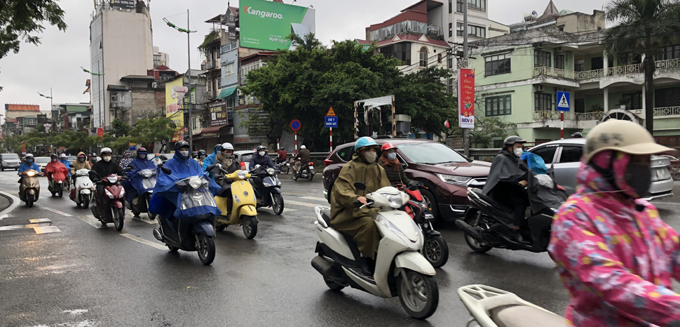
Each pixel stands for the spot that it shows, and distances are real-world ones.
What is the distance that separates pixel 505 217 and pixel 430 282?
2.47 metres

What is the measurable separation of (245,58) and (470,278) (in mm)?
42543

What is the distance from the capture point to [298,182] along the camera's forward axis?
2130 cm

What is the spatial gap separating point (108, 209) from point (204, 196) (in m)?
4.39

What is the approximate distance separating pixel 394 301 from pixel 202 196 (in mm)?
3133

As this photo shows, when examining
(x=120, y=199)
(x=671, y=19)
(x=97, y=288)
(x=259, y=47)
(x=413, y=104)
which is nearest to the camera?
(x=97, y=288)

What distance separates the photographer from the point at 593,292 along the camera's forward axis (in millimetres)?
1778

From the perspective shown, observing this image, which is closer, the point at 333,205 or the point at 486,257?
the point at 333,205

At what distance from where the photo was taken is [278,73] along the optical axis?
32094mm

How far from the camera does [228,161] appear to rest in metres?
10.2

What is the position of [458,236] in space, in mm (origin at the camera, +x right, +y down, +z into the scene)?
(1860, 1147, 8016)

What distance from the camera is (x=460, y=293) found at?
2.59 meters

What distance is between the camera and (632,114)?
103ft

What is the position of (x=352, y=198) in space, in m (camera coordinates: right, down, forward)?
(0.11, 0.32, 4.70)

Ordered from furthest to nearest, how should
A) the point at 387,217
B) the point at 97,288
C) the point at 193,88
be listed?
1. the point at 193,88
2. the point at 97,288
3. the point at 387,217

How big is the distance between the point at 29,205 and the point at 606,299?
54.8 ft

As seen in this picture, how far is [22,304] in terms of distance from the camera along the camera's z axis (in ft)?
16.7

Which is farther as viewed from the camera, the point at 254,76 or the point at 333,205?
the point at 254,76

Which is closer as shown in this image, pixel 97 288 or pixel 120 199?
pixel 97 288

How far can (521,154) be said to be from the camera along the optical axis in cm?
786

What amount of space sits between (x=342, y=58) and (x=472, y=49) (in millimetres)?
10869

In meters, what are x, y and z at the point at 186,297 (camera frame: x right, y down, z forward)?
(-1.56, 1.37, 5.23)

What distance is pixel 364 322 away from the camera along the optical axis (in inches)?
171
